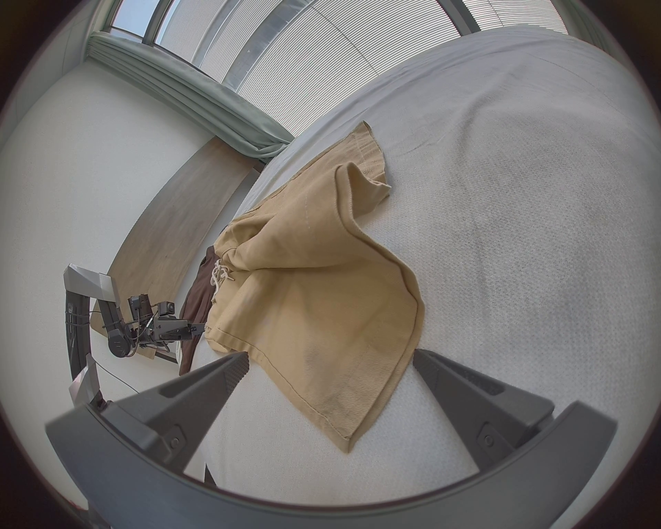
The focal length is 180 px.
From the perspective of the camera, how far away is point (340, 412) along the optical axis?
89 millimetres

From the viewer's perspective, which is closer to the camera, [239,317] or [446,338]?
[446,338]

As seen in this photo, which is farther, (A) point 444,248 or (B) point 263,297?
(B) point 263,297

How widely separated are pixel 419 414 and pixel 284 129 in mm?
1472

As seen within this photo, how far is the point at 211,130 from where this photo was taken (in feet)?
3.034

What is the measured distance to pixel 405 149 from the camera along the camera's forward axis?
159mm

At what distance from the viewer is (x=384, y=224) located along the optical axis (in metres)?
0.136

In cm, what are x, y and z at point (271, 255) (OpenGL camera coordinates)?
(-4.9, 0.8, -14.4)

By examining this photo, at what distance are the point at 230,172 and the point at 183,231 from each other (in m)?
0.536

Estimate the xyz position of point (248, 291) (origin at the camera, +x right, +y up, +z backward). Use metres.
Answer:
(-0.094, -0.030, -0.193)

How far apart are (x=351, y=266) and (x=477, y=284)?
0.259ft

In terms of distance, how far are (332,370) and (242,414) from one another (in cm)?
13.9

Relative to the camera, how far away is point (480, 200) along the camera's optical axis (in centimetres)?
8.5

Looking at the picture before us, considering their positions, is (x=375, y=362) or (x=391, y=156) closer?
(x=375, y=362)

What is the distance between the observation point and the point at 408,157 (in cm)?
15.0

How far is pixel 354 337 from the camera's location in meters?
0.110

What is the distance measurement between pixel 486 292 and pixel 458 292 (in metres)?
0.014

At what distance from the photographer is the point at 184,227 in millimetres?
817

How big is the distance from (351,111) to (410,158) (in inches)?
17.38

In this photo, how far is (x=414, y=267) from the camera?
0.103 metres

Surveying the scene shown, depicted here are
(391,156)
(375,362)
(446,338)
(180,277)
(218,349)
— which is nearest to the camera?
(446,338)

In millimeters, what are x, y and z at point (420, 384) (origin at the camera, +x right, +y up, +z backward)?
(44, -58, -71)

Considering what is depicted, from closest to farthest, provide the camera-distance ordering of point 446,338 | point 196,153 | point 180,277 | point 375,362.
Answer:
1. point 446,338
2. point 375,362
3. point 180,277
4. point 196,153
